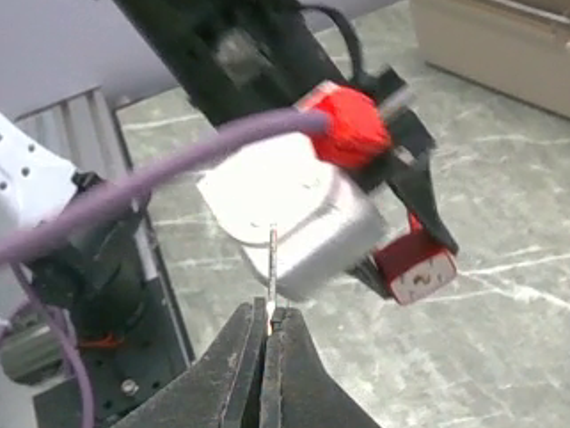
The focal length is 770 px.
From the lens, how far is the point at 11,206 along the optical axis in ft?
1.684

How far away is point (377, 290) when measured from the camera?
0.382 meters

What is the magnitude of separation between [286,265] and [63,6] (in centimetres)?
62.5

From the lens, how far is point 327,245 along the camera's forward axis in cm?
23.3

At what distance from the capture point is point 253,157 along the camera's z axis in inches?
9.53

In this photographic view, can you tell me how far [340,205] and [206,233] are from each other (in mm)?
484

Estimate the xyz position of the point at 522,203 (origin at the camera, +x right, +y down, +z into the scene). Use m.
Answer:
(0.206, -0.009, 0.662)

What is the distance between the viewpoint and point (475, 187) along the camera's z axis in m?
0.683

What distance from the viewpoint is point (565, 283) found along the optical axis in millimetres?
607

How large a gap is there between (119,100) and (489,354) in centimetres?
49.8

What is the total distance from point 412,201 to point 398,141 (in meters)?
0.062

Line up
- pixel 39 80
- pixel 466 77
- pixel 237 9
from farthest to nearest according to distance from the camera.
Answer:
pixel 39 80, pixel 466 77, pixel 237 9

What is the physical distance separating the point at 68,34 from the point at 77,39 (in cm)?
1.2

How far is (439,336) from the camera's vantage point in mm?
599

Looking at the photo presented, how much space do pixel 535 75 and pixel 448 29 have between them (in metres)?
0.092

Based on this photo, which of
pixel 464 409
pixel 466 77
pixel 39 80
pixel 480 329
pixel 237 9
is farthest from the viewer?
pixel 39 80

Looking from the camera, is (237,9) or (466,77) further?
(466,77)

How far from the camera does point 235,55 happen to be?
298mm

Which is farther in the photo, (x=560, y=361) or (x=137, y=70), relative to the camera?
(x=137, y=70)

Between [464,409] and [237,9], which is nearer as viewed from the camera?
[237,9]

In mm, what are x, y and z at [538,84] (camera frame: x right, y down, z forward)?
(230, -117, 693)

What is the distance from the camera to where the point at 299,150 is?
235 mm

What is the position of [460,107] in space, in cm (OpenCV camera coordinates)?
(17.1, -10.3, 74.6)
